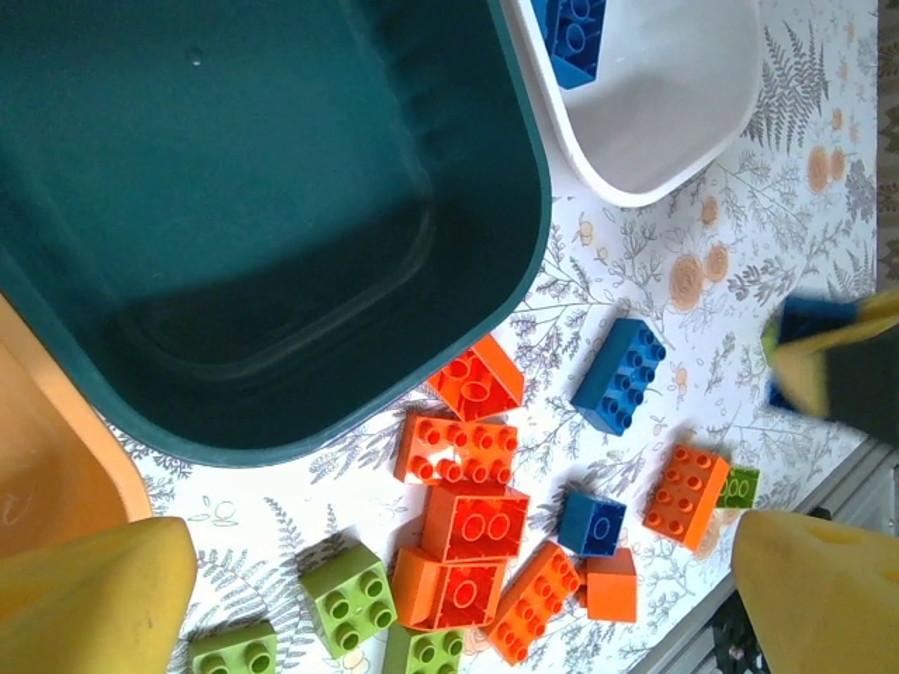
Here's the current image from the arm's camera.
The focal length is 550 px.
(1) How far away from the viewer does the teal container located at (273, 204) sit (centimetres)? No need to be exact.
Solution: Its depth is about 21 cm.
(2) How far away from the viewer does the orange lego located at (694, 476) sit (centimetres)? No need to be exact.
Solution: Its depth is about 36 cm.
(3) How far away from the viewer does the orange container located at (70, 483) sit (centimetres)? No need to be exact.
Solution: Its depth is about 18 cm.
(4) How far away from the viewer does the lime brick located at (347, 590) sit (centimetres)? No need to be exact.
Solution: Its depth is about 23 cm.
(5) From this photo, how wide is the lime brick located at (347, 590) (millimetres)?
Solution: 33 mm, roughly.
